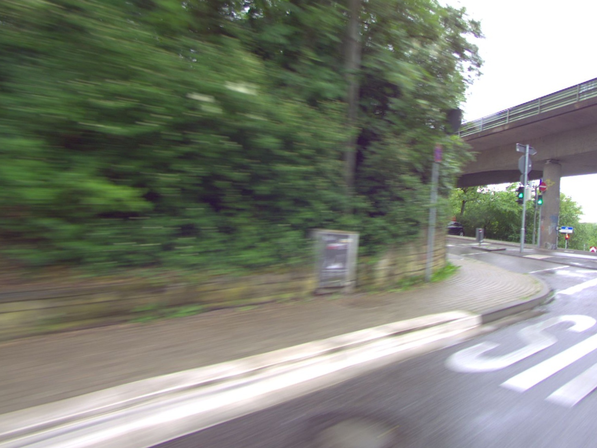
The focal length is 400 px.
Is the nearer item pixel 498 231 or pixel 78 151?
pixel 78 151

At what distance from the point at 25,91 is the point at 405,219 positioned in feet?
22.7

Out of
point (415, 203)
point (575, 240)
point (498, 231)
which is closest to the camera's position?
point (415, 203)

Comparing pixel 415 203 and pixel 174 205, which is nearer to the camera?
pixel 174 205

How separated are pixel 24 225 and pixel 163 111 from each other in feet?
7.22

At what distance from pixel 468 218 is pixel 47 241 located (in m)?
49.7

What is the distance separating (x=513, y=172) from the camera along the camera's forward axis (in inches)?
1400

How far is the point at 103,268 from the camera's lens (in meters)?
4.95

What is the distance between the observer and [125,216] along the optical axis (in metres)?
6.15

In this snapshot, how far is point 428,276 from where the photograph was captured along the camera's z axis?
28.6 feet

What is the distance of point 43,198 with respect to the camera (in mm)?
4679

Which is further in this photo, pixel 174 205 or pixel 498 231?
pixel 498 231

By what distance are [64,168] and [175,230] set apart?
5.47ft

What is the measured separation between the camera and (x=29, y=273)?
15.4 ft

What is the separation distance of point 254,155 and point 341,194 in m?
1.95

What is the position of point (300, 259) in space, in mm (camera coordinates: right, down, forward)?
(43, 546, 6502)

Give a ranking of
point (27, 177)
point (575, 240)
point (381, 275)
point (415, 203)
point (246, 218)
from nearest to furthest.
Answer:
point (27, 177), point (246, 218), point (381, 275), point (415, 203), point (575, 240)

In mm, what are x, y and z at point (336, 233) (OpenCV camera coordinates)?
(652, 153, 6885)

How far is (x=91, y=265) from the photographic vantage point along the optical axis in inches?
192

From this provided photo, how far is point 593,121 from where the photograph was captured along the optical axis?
73.1 feet

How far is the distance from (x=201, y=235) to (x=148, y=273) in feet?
3.22

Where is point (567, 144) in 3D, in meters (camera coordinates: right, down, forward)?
(16.28, -4.63, 23.79)

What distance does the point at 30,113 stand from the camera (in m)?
4.71
